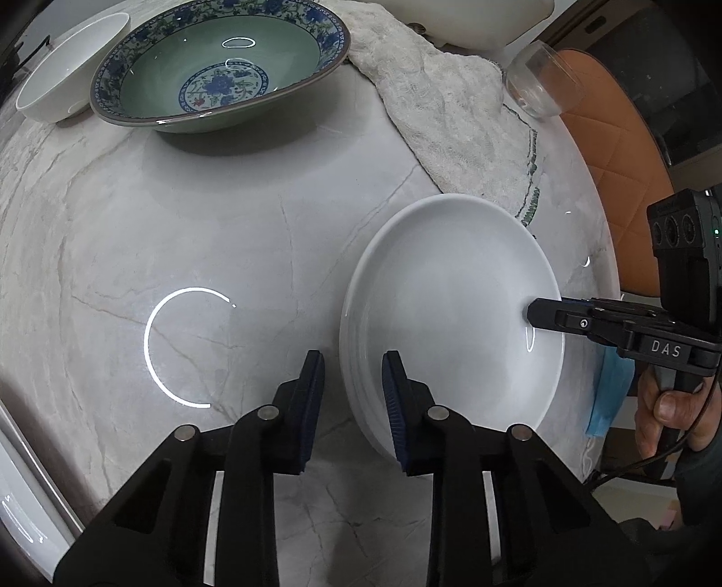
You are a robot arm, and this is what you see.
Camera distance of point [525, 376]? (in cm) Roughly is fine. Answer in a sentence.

The camera is 15 cm from point [525, 376].

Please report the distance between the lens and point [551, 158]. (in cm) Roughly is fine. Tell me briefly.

Approximately 23 cm.

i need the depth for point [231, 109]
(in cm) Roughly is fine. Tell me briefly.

9 cm, roughly.

